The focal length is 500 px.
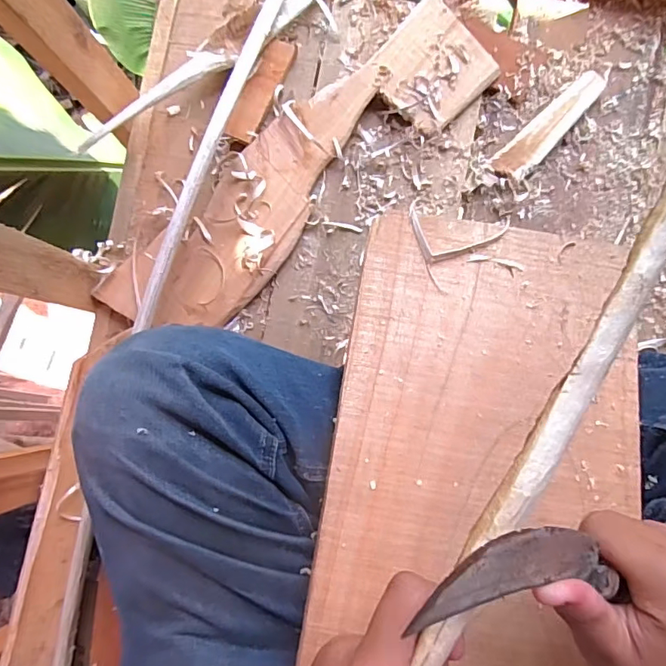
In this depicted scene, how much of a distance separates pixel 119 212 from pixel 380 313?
355 millimetres

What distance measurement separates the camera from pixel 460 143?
0.528m

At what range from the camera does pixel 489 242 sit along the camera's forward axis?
0.366m

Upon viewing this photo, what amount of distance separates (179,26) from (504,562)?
620mm

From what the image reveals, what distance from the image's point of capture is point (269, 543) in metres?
0.315

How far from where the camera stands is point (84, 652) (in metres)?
0.524

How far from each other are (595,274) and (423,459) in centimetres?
18.8

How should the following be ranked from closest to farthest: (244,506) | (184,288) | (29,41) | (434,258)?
(244,506) < (434,258) < (29,41) < (184,288)

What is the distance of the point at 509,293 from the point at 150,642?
1.104 feet

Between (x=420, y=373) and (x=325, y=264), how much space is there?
0.231 meters

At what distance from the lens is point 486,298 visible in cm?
35.4

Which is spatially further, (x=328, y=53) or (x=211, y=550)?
(x=328, y=53)

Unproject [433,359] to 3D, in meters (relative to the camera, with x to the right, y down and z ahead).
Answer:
(0.068, 0.018, 0.339)

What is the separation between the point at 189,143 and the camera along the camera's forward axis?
54.5 centimetres

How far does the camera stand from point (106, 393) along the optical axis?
30.2 centimetres

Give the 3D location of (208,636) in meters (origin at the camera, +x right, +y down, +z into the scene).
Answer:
(-0.079, 0.193, 0.316)

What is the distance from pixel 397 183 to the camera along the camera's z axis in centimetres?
53.1

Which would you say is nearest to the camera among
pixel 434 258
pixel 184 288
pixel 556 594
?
pixel 556 594

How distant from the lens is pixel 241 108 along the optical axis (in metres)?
0.528

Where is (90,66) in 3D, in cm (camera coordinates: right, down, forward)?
(-23.0, -25.3, 47.3)

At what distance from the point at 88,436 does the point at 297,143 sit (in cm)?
35.9

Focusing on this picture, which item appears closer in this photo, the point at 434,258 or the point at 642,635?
the point at 642,635

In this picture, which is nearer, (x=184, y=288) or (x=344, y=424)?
(x=344, y=424)
